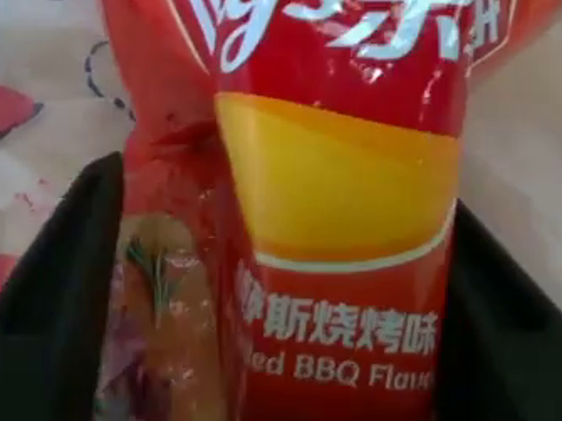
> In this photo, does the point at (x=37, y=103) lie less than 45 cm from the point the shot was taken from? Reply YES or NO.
YES
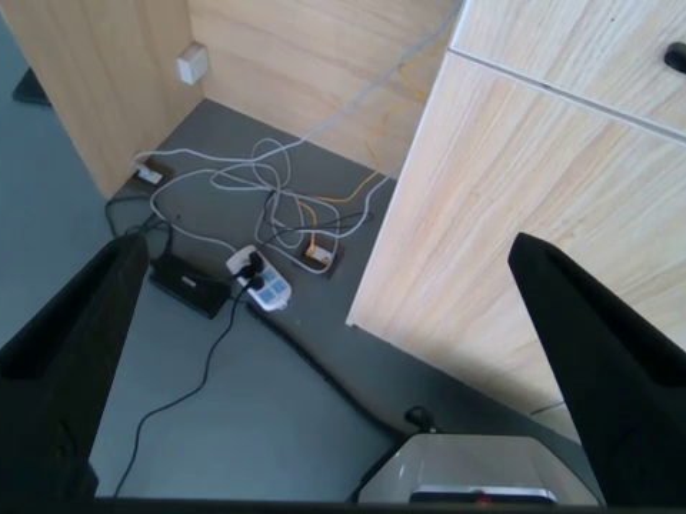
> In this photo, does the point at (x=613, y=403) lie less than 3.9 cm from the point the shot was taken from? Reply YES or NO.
NO
